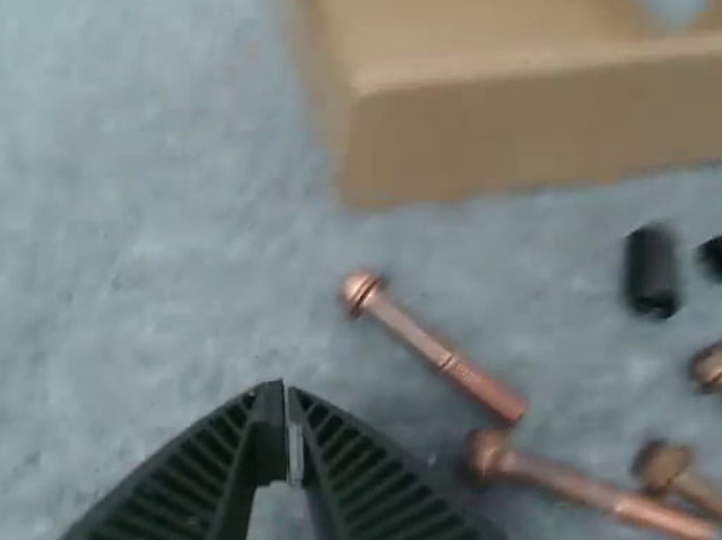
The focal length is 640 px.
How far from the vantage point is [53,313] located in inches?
8.85

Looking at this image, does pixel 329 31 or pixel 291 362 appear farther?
pixel 329 31

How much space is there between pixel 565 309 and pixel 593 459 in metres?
0.06

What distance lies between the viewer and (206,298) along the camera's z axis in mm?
235

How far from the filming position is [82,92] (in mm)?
300

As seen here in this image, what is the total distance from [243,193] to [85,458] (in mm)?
124

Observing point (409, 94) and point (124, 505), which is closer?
point (124, 505)

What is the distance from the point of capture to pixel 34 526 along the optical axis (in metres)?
0.18

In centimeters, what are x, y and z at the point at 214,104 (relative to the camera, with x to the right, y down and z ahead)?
(-6.9, -7.9, 30.3)

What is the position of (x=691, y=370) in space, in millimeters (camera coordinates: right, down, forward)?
(118, 36, 237)

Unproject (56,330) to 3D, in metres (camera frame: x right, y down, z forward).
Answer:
(-0.108, 0.021, 0.221)

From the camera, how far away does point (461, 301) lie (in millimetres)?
246

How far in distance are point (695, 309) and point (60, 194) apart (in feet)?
0.84

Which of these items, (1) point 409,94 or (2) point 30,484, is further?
(1) point 409,94

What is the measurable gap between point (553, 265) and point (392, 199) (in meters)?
0.07

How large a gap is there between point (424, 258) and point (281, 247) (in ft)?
0.19

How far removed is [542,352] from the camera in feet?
0.77

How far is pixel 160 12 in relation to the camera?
1.138ft

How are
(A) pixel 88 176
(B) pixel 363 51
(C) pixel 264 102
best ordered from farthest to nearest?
(B) pixel 363 51 → (C) pixel 264 102 → (A) pixel 88 176

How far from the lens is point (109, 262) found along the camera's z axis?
241mm

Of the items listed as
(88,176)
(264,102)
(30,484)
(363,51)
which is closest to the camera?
(30,484)

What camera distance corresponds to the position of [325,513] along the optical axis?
3.74 inches

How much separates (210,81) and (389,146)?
120mm
